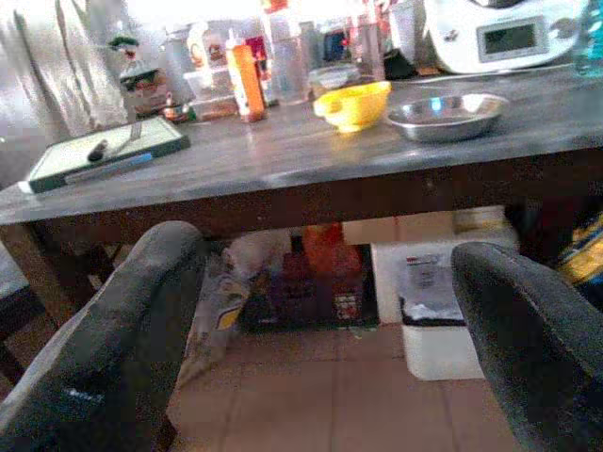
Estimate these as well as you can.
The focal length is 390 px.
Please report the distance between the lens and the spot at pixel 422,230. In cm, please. 101.4
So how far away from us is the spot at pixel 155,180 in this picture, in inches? 21.8
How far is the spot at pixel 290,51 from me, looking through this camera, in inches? 32.8
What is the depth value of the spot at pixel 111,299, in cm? 6.4
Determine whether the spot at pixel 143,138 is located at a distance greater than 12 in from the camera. Yes.
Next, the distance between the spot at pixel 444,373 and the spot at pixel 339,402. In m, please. 0.272
